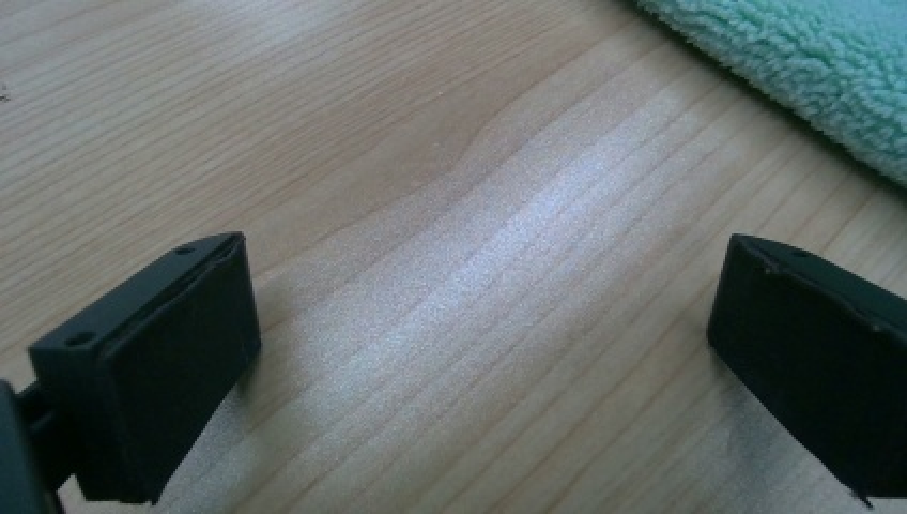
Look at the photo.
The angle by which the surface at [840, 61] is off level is 25 deg.
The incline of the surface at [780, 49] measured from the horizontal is 49 deg.
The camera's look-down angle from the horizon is 67 deg.
